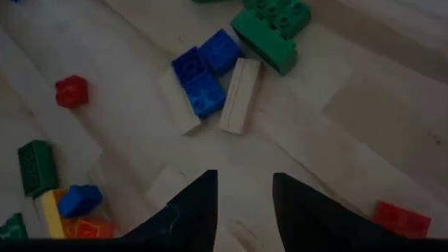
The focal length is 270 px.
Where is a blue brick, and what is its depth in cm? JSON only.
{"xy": [221, 52], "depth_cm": 26.6}
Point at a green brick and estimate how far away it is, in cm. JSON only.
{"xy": [38, 169], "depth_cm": 32.8}
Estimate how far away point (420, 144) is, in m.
0.213
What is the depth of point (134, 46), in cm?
33.3
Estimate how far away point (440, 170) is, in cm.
20.6
